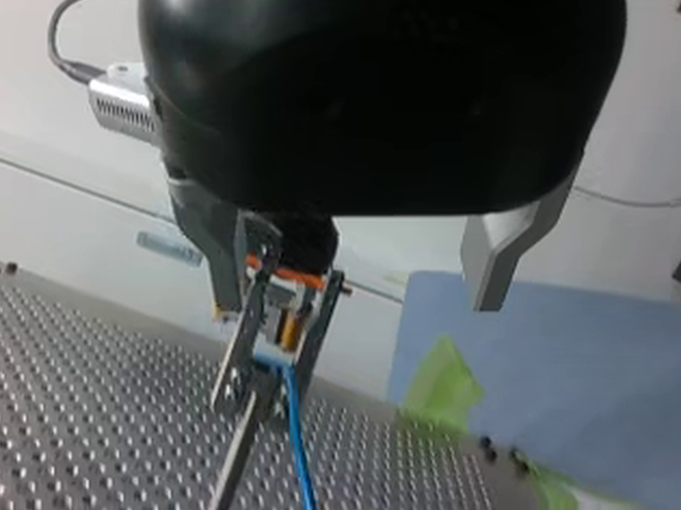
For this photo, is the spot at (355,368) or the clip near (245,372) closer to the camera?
the clip near (245,372)
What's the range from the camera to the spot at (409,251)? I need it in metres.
1.205m
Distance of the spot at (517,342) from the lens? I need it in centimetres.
97.7cm
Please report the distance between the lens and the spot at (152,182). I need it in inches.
46.8in
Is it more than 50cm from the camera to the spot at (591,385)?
yes
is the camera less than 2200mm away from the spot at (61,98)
yes
